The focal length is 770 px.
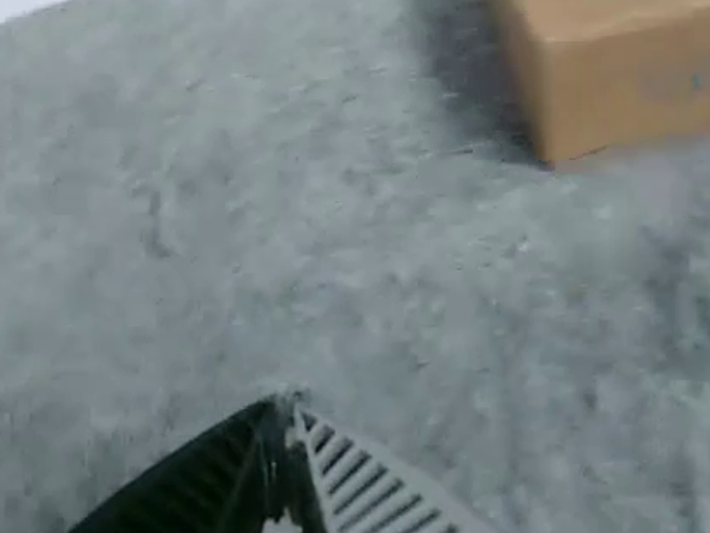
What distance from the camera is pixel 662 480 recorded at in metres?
0.199

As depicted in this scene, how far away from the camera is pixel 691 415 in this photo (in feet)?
0.681

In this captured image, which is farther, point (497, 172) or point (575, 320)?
point (497, 172)

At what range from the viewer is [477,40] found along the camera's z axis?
1.060 feet

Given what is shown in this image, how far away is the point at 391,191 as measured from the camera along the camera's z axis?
28.2 cm

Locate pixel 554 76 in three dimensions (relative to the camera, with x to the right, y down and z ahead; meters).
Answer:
(0.060, -0.057, 0.242)

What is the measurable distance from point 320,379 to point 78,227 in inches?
5.26

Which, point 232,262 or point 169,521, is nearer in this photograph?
point 169,521

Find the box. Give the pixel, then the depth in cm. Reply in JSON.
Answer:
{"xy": [669, 40], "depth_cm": 23.6}

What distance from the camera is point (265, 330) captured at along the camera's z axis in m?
0.255

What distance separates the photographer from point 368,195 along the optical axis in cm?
28.3

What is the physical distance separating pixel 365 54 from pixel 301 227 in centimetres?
9.6

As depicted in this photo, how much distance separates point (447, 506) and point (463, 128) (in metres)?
0.211

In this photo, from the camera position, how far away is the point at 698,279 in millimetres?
232

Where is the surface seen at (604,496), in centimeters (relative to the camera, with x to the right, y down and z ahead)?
(6.3, 5.8, 19.9)

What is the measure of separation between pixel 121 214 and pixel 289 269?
84 mm

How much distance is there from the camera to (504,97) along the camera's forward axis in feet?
0.979
